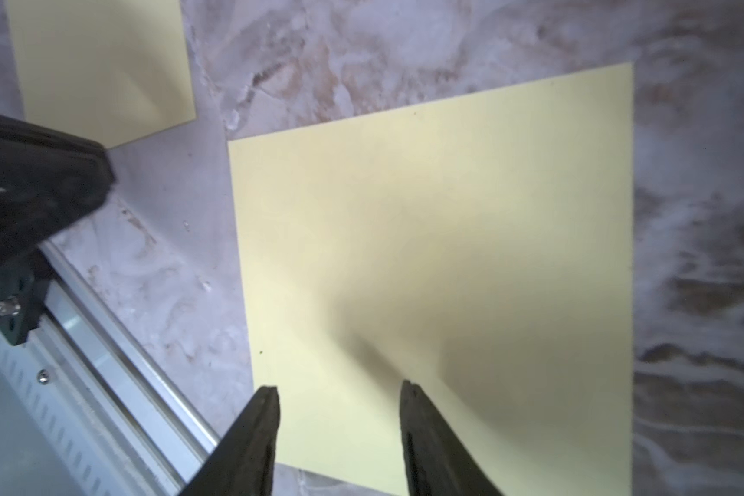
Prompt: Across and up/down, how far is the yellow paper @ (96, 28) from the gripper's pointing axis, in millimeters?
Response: Left: 136 millimeters, then up: 111 millimeters

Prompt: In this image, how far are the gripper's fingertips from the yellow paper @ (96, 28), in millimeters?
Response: 216 millimeters

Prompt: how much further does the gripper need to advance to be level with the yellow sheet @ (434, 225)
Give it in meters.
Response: 0.034 meters

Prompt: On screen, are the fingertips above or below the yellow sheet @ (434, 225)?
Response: Below

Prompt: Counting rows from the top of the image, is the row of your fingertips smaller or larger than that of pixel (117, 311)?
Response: Larger

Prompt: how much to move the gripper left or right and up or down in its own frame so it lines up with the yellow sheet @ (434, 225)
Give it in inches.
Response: Right: 1.3 inches, then up: 1.7 inches

